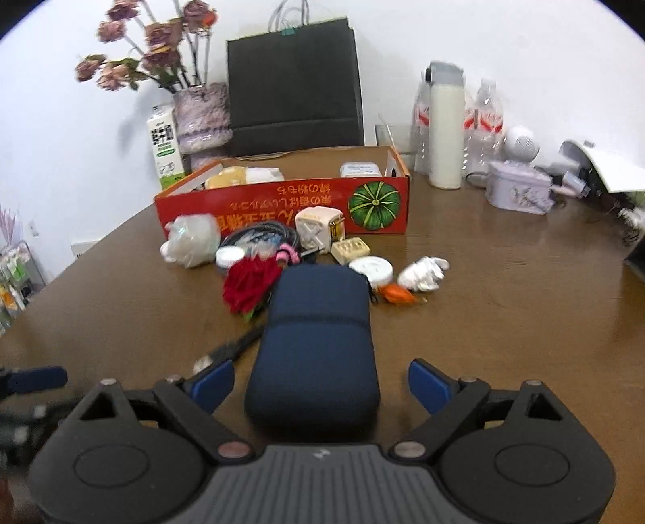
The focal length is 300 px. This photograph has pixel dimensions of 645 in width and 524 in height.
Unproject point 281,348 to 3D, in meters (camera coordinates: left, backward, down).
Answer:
(0.023, -0.167, 0.031)

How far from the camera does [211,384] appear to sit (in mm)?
107

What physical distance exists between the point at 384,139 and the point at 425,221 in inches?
9.25

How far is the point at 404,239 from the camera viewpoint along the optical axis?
324 millimetres

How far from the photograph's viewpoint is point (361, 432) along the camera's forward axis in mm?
140

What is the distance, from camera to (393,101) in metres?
0.516

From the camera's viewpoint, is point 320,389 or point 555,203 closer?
point 320,389

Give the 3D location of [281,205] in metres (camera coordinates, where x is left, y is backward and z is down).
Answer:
(0.046, -0.328, -0.098)

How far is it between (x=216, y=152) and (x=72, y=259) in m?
1.044

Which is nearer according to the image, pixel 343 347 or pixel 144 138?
pixel 343 347

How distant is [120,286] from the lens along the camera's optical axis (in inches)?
11.86

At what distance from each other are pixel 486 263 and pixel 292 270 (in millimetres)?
196

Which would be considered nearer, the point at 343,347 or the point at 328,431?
the point at 328,431

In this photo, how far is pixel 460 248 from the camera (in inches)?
11.79

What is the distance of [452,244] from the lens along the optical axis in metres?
0.307

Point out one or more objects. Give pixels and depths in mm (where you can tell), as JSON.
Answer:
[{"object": "long red cardboard box", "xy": [282, 206], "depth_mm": 328}, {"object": "flat round white tin", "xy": [371, 270]}, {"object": "metal USB plug", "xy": [226, 351]}, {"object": "red cloth rose", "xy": [250, 284], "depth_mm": 228}, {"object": "small orange scrap", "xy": [397, 294], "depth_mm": 226}, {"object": "crumpled white paper wad", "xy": [423, 274], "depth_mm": 228}]

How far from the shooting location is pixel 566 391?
14.2 centimetres

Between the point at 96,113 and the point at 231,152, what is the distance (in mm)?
582
